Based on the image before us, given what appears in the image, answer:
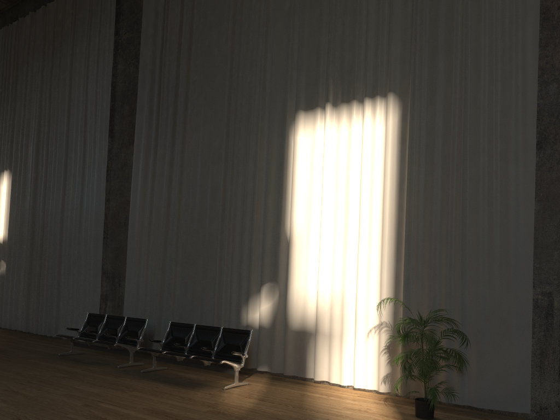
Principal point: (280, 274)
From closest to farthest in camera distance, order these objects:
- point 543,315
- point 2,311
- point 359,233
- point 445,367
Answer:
point 543,315 < point 445,367 < point 359,233 < point 2,311

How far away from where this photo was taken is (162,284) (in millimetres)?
9612

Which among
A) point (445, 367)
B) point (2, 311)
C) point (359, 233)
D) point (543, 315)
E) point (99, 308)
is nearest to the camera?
point (543, 315)

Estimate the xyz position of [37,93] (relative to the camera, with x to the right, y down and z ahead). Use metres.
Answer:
(-6.40, -4.78, 12.68)

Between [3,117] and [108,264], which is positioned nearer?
[108,264]

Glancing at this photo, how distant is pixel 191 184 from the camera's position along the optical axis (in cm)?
929

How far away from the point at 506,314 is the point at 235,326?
443 centimetres

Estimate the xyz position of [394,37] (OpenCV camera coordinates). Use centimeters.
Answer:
(168, -350, 709)

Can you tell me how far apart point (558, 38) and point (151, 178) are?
732cm

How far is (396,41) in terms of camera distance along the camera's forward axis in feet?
23.2

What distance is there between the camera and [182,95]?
953 centimetres

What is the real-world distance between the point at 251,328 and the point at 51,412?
12.0ft

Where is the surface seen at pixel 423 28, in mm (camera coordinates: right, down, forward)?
(2047, -3520, 6854)

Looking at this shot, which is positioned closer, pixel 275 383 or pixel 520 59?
pixel 520 59

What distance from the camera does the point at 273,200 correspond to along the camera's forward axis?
8.19 meters

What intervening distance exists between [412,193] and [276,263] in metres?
2.49

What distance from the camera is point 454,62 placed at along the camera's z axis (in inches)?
259

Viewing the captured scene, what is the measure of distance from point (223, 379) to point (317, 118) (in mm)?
4460

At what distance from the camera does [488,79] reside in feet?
20.8

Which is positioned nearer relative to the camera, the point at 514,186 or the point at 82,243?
the point at 514,186

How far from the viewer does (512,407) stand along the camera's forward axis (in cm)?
598

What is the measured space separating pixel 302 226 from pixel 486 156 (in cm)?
292

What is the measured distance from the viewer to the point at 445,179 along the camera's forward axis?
21.5 feet
